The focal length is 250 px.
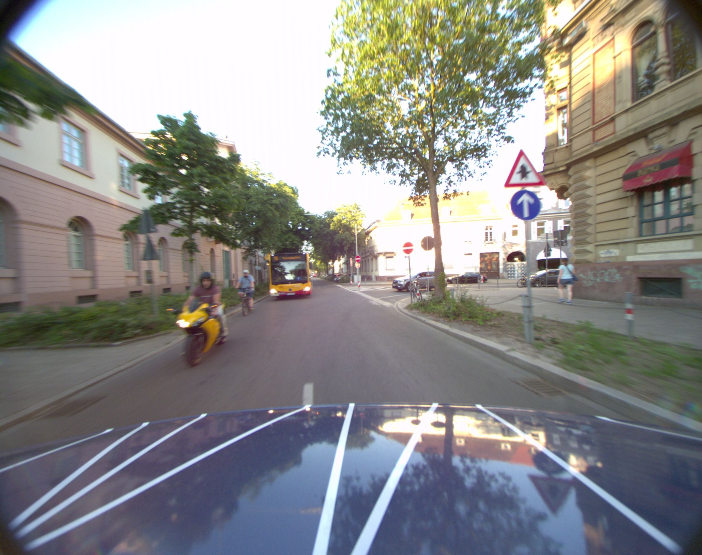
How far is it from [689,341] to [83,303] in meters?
19.6

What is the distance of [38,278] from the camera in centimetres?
939

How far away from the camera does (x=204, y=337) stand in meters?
4.53

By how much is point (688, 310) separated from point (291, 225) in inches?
1372

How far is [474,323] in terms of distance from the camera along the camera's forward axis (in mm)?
6481

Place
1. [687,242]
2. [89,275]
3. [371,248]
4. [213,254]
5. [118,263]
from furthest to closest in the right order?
[371,248] → [213,254] → [118,263] → [89,275] → [687,242]

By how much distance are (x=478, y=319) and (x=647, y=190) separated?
5.80 m

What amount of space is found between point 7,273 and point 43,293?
44.8 inches

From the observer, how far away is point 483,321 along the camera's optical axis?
20.9 feet

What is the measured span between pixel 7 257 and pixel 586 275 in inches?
804

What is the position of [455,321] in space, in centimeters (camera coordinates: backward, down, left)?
(-694, 116, -290)

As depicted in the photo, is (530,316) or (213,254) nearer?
(530,316)

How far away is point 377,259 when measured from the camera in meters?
37.7

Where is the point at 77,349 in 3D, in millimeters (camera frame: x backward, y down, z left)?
(-5766, 1627, 6420)

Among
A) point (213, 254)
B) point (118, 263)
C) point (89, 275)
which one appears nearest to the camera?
point (89, 275)

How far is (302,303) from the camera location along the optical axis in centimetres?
1413

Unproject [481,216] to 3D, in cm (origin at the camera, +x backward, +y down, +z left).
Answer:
(-3347, -867, -1758)

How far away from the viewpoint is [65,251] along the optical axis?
413 inches

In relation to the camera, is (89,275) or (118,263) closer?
(89,275)

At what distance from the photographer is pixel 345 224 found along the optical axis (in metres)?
35.3

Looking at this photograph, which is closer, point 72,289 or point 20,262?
point 20,262

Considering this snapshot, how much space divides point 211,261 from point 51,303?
15496 mm

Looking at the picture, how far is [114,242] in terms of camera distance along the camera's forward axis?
1306cm
